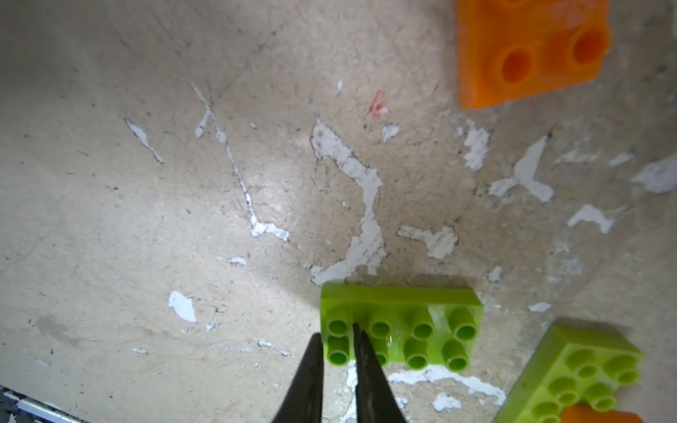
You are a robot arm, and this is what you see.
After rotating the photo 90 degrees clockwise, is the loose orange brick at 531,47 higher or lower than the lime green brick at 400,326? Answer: Lower.
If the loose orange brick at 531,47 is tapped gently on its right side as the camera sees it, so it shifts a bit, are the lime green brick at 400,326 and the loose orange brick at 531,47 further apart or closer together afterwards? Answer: Closer together.
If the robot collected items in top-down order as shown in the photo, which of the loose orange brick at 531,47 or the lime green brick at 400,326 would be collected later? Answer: The lime green brick.
